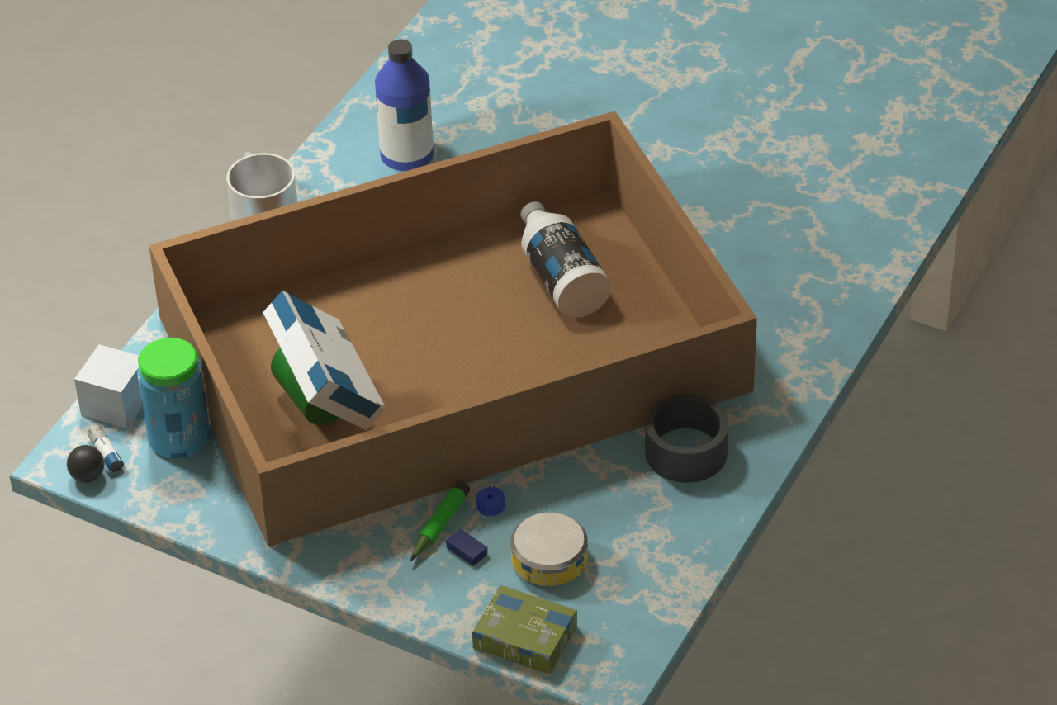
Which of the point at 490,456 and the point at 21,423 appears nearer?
the point at 490,456

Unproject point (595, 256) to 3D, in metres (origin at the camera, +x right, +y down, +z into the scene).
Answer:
(0.082, -0.118, 3.606)

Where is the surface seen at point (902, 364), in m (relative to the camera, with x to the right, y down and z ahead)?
(0.560, 0.018, 4.405)

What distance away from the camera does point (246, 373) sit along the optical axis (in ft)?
11.401

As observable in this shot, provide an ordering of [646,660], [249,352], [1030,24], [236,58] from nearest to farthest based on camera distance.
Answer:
[646,660]
[249,352]
[1030,24]
[236,58]

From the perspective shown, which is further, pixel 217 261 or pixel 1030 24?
pixel 1030 24

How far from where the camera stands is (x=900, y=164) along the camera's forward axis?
372.0 centimetres

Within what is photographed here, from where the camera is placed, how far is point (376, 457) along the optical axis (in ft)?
10.691

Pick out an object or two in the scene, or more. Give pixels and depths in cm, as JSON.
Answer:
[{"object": "gear", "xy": [490, 501], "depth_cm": 330.5}, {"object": "can", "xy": [549, 549], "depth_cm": 322.7}]

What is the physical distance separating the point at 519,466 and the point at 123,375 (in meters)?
0.470

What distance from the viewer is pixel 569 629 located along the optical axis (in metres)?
3.168

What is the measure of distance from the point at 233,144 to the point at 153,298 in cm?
37.4

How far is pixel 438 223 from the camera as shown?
3610 mm

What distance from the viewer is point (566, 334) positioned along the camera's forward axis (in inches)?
138.20

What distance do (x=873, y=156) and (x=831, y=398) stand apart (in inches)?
17.12

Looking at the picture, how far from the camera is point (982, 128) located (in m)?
3.766

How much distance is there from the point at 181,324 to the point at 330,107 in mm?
1496

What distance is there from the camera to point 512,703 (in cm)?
396.4
